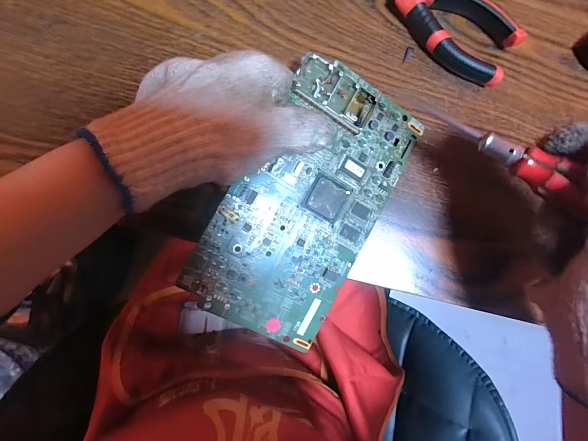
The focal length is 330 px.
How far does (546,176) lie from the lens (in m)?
0.17

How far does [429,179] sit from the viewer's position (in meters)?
0.25

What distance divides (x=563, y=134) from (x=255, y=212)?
0.18 m

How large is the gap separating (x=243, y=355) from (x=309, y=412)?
0.296 feet

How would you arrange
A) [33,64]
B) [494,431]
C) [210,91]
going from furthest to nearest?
[494,431]
[33,64]
[210,91]

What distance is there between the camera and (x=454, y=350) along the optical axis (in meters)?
0.52

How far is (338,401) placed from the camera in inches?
15.08

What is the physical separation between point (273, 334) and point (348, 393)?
191 millimetres

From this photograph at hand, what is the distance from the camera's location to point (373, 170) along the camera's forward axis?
9.40 inches

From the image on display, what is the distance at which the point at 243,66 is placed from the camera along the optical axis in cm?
17.7

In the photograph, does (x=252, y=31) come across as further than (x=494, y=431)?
No

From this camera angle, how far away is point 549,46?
0.26m

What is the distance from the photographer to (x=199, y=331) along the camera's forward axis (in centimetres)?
40.7

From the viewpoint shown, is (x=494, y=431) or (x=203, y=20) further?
(x=494, y=431)

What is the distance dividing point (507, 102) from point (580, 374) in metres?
0.19

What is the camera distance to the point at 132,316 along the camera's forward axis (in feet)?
1.36

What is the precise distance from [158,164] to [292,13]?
0.17m

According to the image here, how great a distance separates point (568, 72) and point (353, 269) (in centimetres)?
23.1

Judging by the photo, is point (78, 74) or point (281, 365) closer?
point (78, 74)

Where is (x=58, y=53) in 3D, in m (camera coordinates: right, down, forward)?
(-0.157, -0.112, 0.222)

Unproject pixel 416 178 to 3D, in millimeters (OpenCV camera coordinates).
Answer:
(92, -32, 248)

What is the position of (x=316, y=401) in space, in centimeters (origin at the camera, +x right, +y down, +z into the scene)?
(2.6, 20.2, 37.8)

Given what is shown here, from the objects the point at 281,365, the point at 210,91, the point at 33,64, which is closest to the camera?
the point at 210,91
